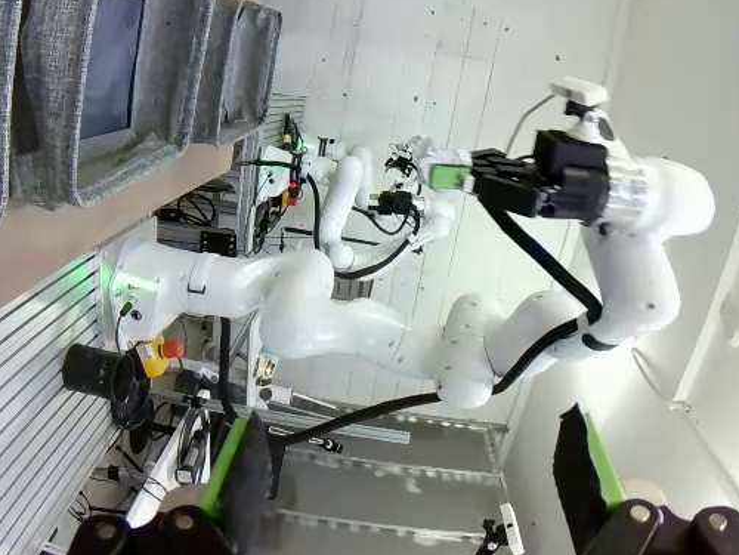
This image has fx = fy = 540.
- Depth check: is point <309, 379> in front of point <529, 508> from the camera's point of view?
- No.
- whether point <729, 234> is farther from the viewer than point <420, 304>
- No.
- what is distance of point <294, 9> to the camera
- 3.24 m.
- Say whether point <708, 320> sits closer to the lens than point <220, 204> does.
- Yes.
- How far apart are point <220, 204> and point <420, 304> in real space, point to point?
- 2.00 m.
